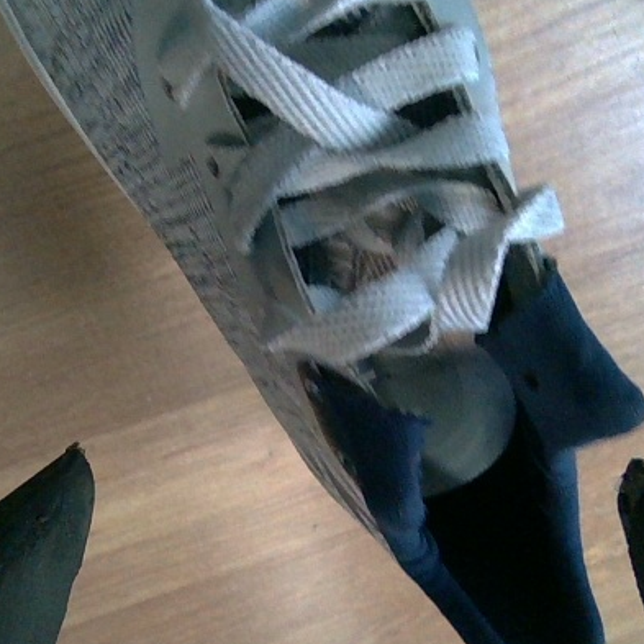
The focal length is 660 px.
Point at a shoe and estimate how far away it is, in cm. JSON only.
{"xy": [282, 94], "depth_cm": 8.8}
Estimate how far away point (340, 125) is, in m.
0.092
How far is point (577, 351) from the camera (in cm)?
10.6
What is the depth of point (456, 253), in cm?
9.3
